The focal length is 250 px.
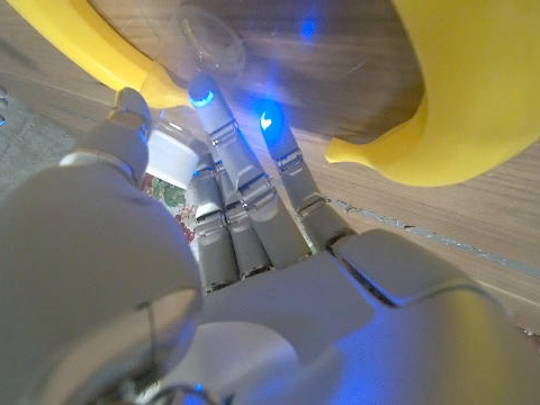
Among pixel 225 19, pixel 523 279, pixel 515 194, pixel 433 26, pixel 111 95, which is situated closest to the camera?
pixel 433 26

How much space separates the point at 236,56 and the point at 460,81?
0.351 ft

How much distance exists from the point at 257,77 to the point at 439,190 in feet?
0.472

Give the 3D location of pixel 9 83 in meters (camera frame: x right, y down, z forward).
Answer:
(-0.573, -0.240, 0.518)

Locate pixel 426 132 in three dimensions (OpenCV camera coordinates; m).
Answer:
(0.058, -0.024, 0.100)

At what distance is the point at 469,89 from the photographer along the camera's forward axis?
0.076 meters

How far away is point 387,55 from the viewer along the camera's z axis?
0.373 feet

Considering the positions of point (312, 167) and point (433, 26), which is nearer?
point (433, 26)

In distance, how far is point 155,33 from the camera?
163 mm

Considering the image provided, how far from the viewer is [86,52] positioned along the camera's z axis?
0.536 feet

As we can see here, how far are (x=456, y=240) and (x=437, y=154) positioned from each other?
0.582 ft

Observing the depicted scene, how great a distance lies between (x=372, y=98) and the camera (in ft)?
0.450

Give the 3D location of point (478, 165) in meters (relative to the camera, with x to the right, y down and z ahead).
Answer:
(0.083, -0.013, 0.108)

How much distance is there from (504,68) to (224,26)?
0.115 meters

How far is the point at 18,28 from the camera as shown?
9.87 inches

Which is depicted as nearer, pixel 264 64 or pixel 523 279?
pixel 264 64

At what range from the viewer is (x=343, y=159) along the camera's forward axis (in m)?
0.173

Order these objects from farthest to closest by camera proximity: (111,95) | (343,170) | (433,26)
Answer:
(111,95) > (343,170) > (433,26)

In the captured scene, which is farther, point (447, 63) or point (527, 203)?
point (527, 203)

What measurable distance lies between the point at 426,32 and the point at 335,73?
0.070 metres

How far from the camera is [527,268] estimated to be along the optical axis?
233 millimetres

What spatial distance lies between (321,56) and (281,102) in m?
0.048

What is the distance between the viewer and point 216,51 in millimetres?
138
